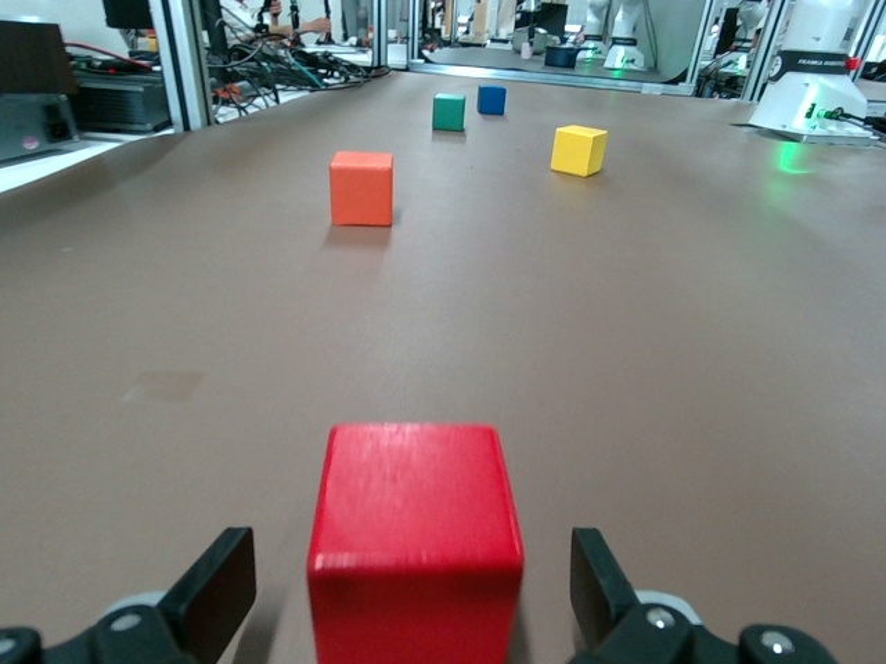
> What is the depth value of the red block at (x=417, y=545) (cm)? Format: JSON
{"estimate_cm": 12.4}
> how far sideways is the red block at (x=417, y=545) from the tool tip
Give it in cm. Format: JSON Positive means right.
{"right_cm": 0.3}
